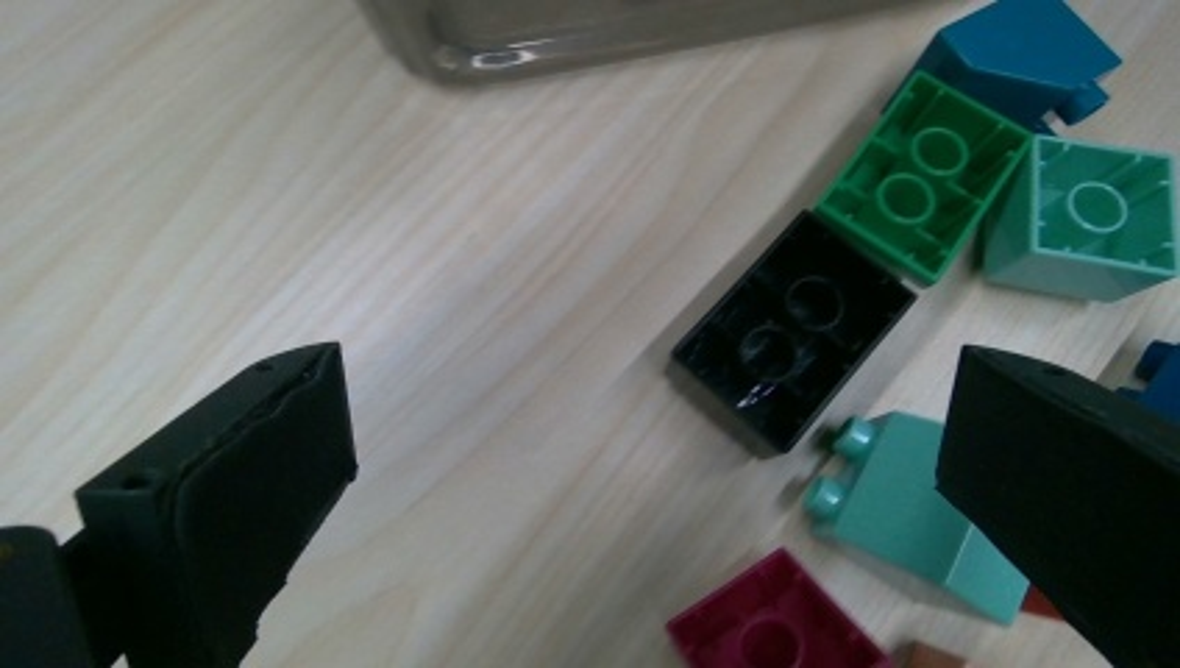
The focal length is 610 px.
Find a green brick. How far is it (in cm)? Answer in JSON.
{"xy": [922, 173], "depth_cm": 14.5}
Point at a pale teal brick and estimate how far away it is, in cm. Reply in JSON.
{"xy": [914, 510], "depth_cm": 11.9}
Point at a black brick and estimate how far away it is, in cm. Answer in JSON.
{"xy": [791, 332], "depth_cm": 13.7}
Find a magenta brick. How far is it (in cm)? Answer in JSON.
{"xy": [772, 633], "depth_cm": 12.1}
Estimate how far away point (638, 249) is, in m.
0.16
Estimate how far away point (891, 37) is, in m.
0.18
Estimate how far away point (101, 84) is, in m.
0.18
